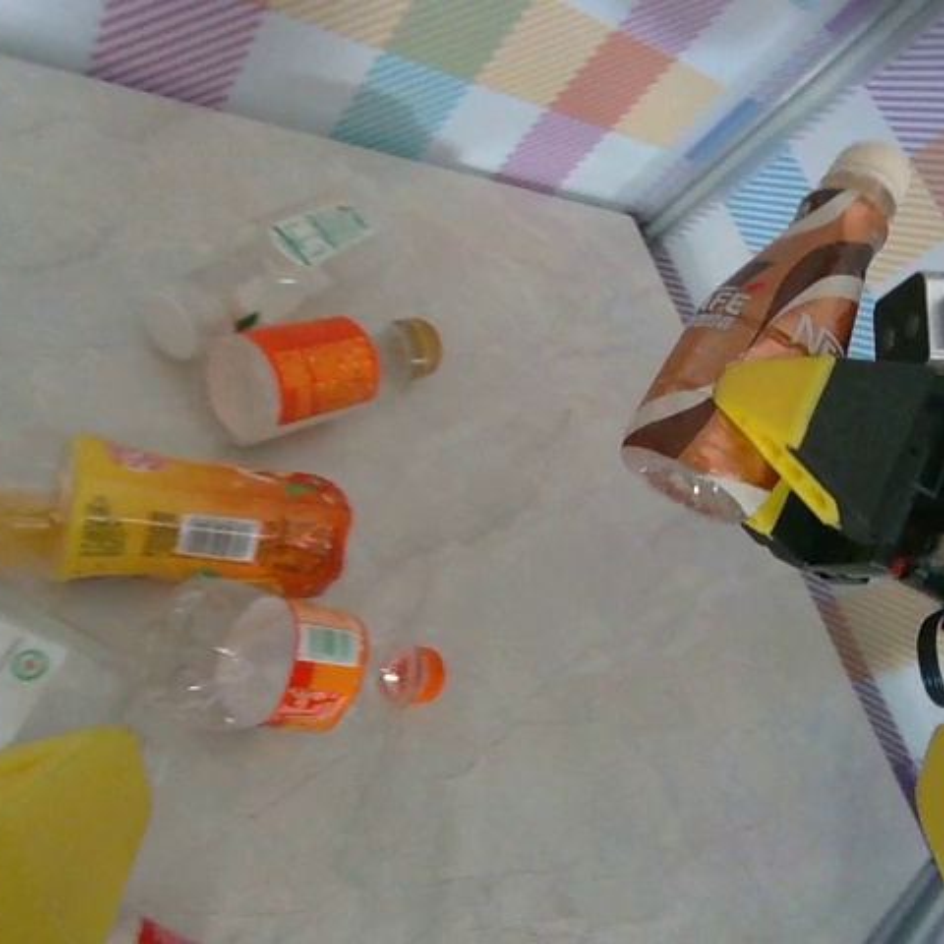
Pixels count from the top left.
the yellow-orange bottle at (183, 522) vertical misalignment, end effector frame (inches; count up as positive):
-3.6
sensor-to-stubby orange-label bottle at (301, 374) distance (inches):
15.8
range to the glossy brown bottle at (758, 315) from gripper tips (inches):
9.1
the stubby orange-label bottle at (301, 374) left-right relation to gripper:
left
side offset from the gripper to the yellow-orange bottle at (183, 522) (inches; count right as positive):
-5.8
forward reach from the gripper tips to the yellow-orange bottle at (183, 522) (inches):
8.7
